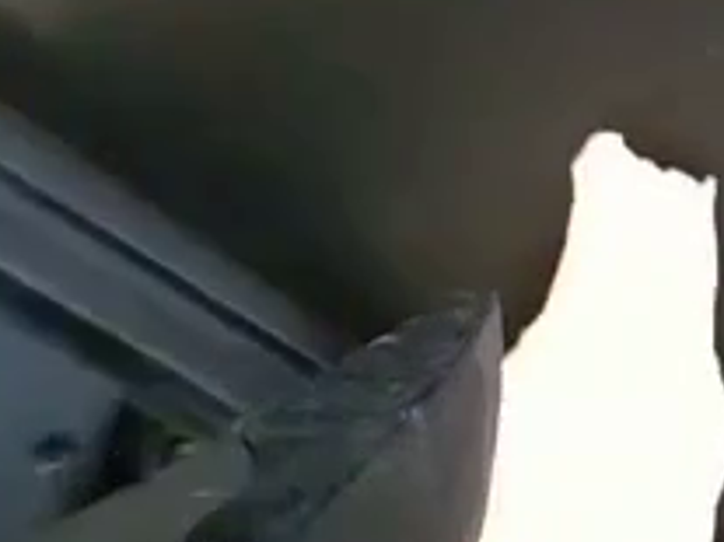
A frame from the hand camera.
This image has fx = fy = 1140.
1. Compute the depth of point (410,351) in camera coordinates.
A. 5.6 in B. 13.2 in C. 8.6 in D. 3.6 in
D
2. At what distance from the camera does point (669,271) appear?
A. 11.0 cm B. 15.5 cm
B
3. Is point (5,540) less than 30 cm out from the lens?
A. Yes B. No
A
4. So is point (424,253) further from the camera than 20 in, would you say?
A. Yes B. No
B
